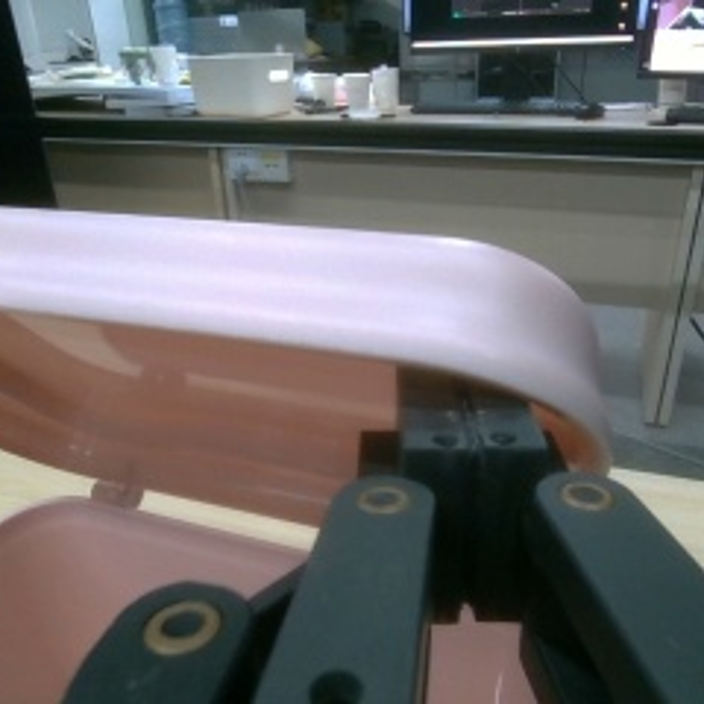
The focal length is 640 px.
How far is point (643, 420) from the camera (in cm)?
163.2
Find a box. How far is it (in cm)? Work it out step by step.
Location: (242, 80)
Edges: (192, 85), (291, 85)
Span in the image = 291 - 192 = 99 px
Physical span ≈ 25.3 cm
Depth = focal length · physical span / span in the image = 640 · 25.3 / 99 = 163.6 cm
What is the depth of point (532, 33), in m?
1.697
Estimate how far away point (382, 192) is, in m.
1.550
